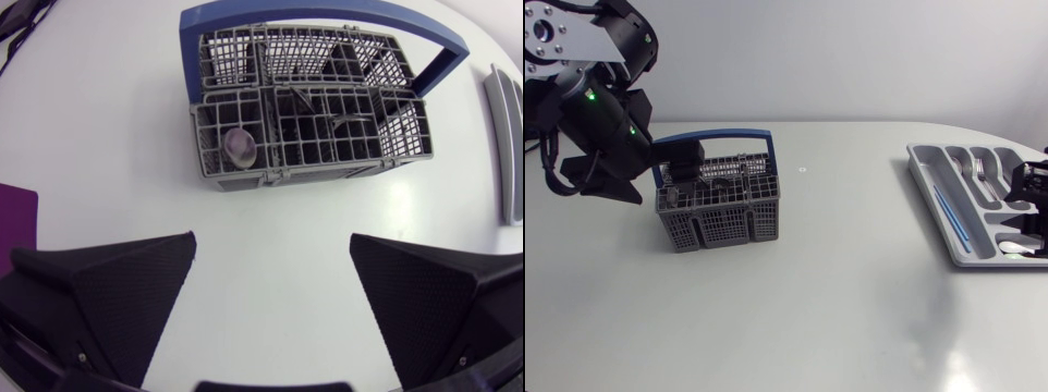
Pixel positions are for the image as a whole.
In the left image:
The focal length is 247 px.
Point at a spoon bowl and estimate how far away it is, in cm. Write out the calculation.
Location: (240, 144)
Endpoints: (226, 133), (255, 161)
Size in pixels = √((255 − 226)² + (161 − 133)²) = 40 px
Physical size ≈ 2.8 cm
Depth = focal length × physical size / size in pixels = 247 × 2.8 / 40 = 17.3 cm
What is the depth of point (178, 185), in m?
0.29
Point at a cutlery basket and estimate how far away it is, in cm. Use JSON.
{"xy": [305, 119], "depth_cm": 19.8}
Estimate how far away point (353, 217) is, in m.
0.31
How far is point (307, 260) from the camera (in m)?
0.29
